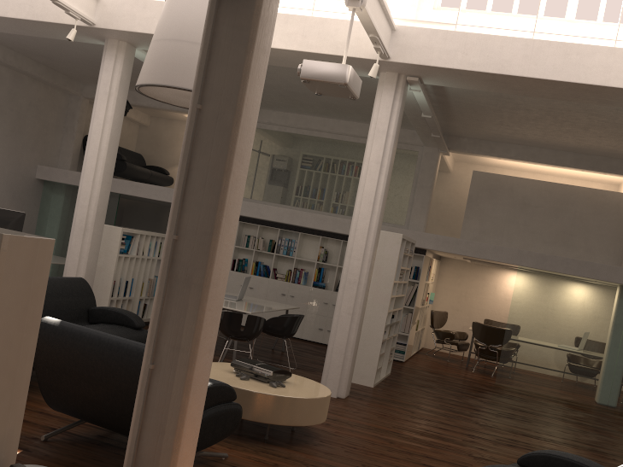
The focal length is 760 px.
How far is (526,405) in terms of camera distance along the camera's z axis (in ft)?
47.1

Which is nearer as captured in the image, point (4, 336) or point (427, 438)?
point (4, 336)

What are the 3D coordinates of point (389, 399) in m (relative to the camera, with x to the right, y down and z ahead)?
(1.25, 2.69, 12.14)

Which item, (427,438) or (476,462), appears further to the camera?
(427,438)

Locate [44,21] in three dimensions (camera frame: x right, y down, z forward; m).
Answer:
(-4.32, -3.43, 12.34)

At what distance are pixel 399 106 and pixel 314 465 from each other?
19.6 feet

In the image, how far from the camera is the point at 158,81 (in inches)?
337

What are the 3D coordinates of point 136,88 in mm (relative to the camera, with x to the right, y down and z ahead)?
(-2092, -1732, 9087)

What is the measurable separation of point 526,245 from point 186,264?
44.5 ft

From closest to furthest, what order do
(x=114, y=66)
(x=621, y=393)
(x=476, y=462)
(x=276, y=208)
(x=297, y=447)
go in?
(x=297, y=447), (x=476, y=462), (x=114, y=66), (x=621, y=393), (x=276, y=208)

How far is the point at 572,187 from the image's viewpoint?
17491 mm

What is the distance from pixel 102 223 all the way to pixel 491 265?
441 inches

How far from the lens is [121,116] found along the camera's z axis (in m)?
13.0

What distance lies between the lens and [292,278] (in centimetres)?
1788

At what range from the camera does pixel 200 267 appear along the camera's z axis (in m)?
5.38

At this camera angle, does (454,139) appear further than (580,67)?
Yes

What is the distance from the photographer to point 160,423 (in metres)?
5.38

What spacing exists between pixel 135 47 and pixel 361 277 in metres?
5.61

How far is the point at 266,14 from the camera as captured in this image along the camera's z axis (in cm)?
554

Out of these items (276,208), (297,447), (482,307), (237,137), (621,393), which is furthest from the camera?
(482,307)

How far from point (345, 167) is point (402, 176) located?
1381 mm

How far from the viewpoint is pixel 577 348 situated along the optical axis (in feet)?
53.2

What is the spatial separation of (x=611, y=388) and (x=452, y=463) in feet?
28.2
